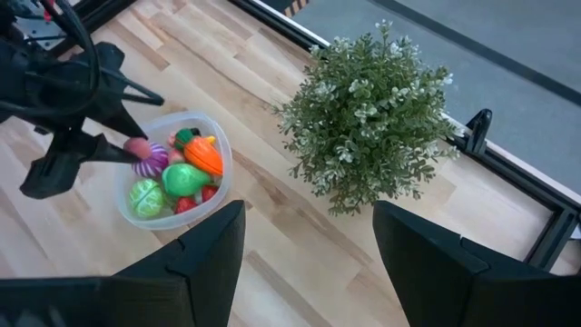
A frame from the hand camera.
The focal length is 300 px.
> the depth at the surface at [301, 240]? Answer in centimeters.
approx. 42.0 cm
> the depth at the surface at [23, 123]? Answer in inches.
approx. 21.1 in
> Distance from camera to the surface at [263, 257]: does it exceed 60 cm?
no
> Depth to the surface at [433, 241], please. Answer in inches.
approx. 2.9 in
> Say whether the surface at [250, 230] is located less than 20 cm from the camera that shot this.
no
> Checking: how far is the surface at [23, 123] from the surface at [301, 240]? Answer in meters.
approx. 0.547 m
